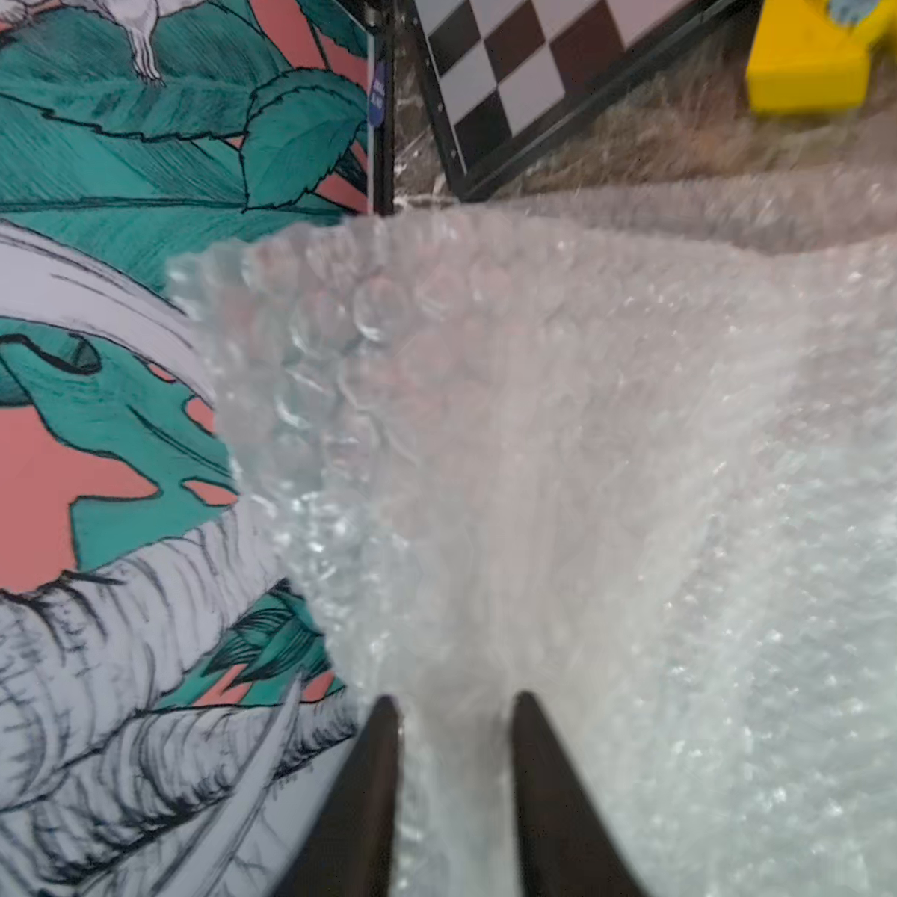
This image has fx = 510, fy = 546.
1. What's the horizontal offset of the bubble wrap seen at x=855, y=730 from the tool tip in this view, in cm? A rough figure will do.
It comes to 16 centimeters right.
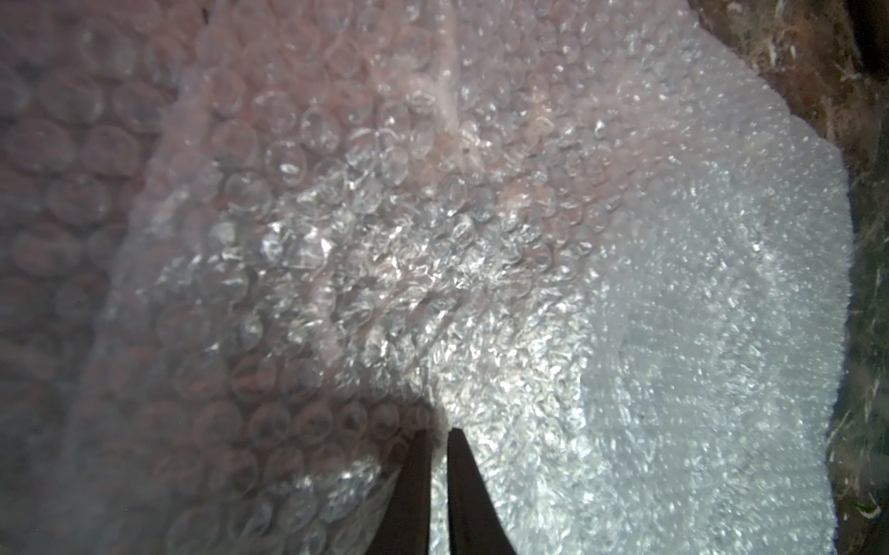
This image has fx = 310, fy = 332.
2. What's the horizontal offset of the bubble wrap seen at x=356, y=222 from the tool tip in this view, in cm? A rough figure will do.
It comes to 2 centimeters left.
